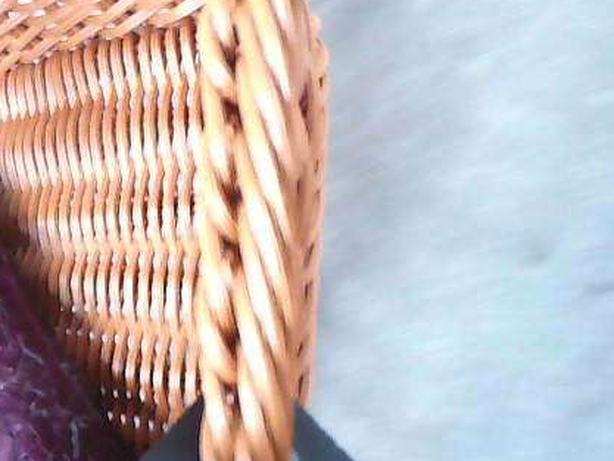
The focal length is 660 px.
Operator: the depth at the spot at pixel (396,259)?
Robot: Around 27 cm
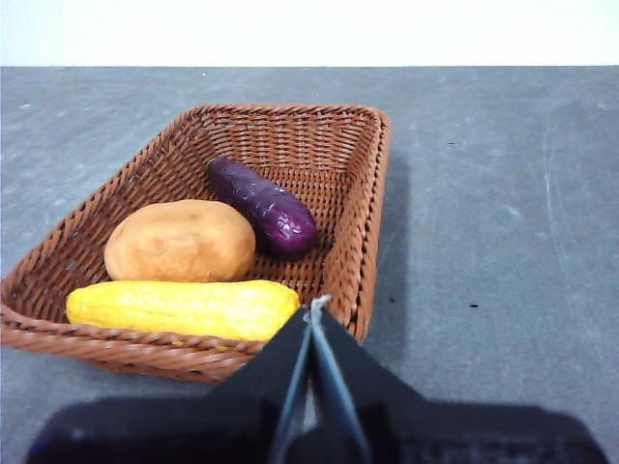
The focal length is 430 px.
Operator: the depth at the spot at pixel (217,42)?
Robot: Around 73 cm
